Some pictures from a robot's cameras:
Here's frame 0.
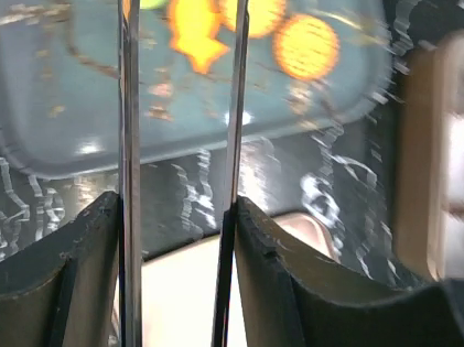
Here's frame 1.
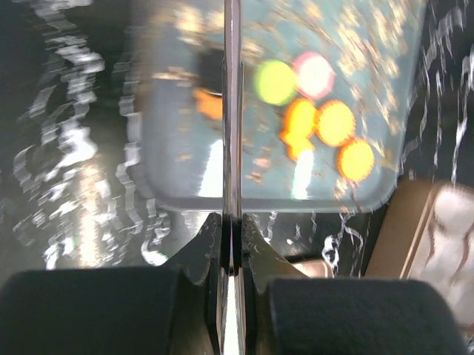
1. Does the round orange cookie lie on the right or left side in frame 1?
right
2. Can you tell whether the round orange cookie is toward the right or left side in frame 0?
right
